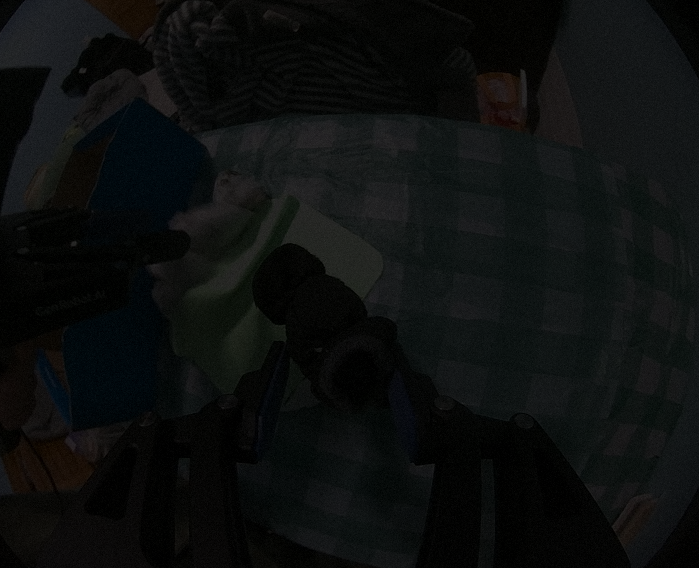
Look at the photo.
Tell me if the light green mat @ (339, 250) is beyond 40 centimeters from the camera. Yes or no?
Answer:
no
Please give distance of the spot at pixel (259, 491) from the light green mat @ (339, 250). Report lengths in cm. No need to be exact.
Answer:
22 centimeters
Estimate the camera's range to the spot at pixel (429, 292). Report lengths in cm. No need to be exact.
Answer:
18 centimeters
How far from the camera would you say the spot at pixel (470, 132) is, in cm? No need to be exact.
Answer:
19 centimeters
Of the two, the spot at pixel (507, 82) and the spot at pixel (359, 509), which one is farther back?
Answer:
the spot at pixel (507, 82)
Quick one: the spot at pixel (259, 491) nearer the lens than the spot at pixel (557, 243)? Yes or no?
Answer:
no
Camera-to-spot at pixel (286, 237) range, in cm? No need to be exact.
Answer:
21 centimeters
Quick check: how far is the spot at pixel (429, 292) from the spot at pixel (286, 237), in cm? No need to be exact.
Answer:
12 centimeters
